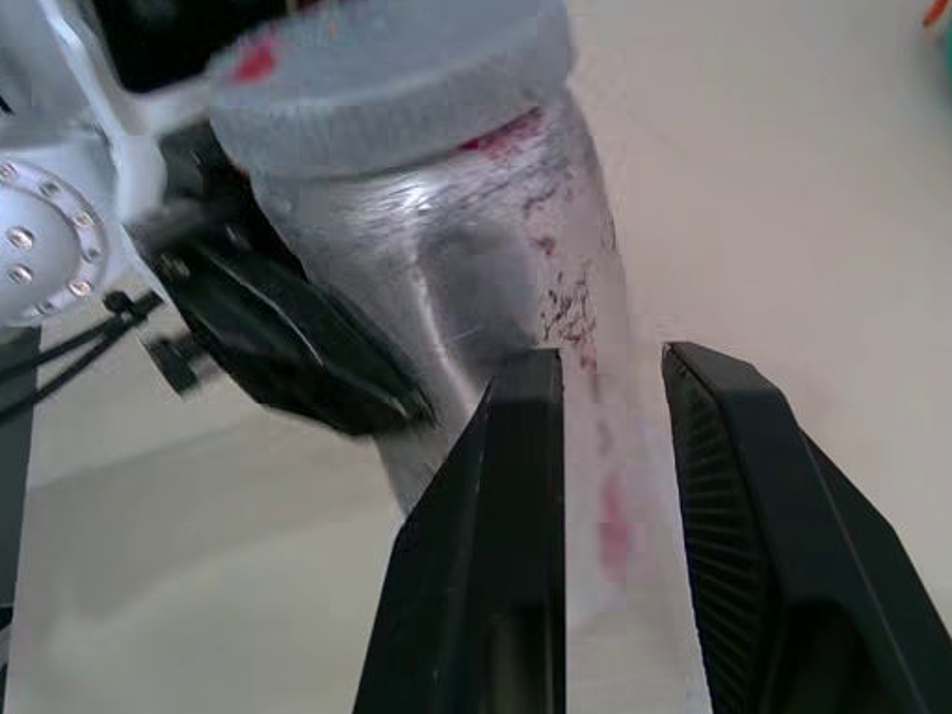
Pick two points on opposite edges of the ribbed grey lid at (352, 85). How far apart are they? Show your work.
Real size ~ 4.9 cm
Opposite edges: (212, 111), (572, 46)
Size in the image = sqrt((572 - 212)**2 + (111 - 46)**2) = 366 px
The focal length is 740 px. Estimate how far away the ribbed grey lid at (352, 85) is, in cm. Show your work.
Depth = focal length * real size / size in the image = 740 * 4.9 / 366 = 9.9 cm
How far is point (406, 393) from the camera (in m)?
0.113
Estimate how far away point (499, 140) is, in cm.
9.8
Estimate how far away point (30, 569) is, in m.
0.299
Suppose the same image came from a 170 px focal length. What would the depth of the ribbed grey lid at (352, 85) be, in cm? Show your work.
Depth = focal length * real size / size in the image = 170 * 4.9 / 366 = 2.3 cm
